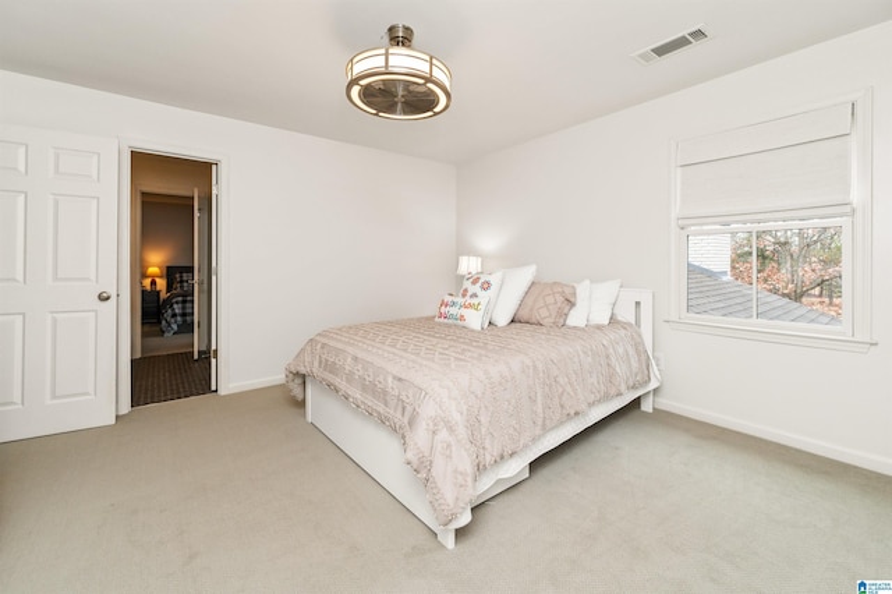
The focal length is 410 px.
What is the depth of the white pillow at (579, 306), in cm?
315.8
